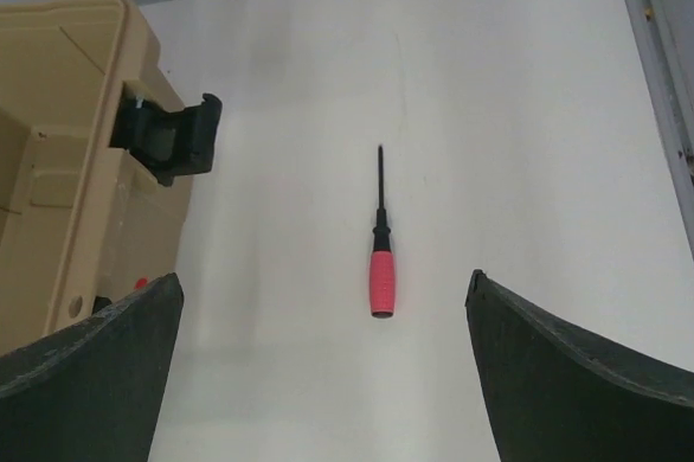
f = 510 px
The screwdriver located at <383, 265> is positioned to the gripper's right.
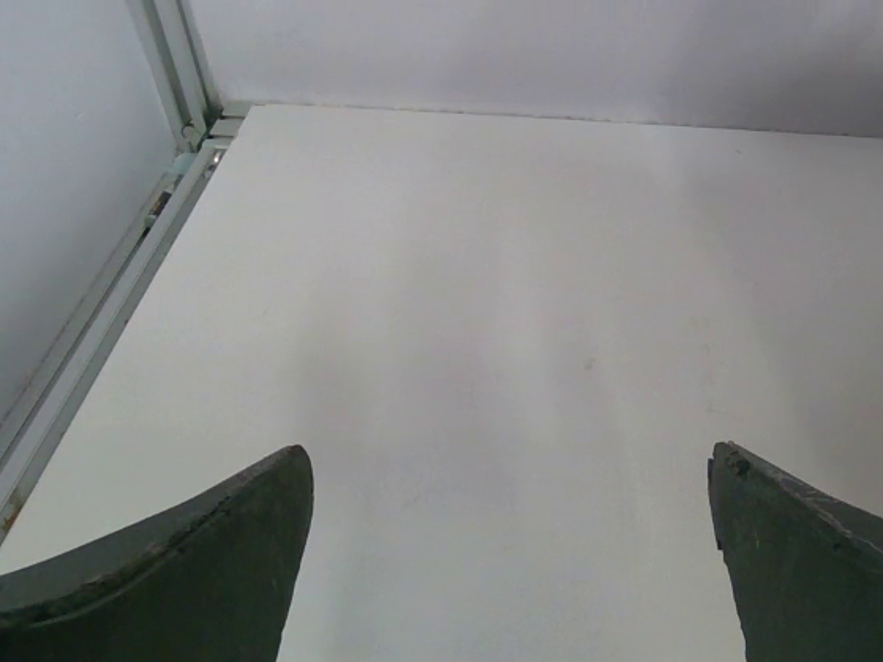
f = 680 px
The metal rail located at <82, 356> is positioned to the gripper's left.
